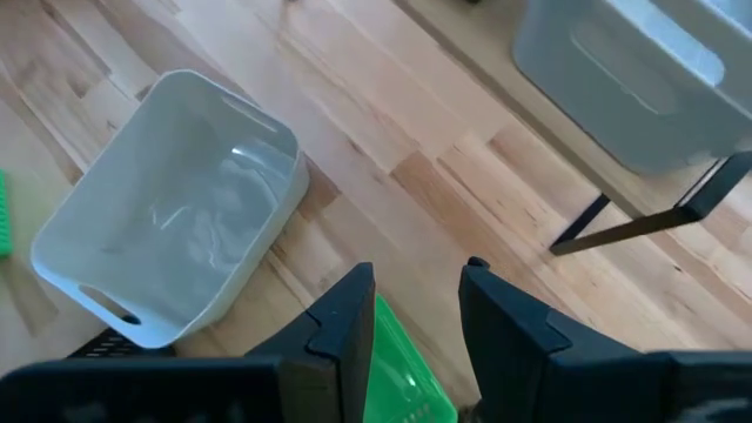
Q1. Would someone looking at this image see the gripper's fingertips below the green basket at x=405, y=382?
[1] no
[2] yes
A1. 1

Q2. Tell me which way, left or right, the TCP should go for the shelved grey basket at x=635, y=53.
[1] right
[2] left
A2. 1

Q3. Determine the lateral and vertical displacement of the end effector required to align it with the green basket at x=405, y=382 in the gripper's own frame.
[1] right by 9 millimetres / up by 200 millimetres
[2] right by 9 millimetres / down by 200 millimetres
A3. 2

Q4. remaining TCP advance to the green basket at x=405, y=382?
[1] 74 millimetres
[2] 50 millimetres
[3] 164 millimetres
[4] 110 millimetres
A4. 3

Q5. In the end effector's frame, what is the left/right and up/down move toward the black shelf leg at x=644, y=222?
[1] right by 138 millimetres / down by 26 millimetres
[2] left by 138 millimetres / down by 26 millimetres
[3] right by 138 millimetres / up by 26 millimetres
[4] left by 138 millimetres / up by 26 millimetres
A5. 1

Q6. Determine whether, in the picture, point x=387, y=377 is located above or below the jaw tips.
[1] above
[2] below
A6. 2

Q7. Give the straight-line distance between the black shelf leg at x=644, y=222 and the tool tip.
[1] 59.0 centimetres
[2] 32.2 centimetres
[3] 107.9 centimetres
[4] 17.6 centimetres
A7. 4

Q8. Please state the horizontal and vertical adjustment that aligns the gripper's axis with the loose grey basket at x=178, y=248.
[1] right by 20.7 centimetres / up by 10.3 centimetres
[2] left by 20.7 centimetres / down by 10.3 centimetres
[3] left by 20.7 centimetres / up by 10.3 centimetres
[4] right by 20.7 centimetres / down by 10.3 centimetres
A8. 2

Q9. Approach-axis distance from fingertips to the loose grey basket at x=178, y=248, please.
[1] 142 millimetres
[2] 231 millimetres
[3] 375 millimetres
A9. 2

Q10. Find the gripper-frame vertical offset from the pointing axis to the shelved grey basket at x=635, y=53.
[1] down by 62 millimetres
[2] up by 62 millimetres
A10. 2

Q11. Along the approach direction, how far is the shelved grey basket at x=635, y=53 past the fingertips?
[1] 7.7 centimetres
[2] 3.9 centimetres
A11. 1

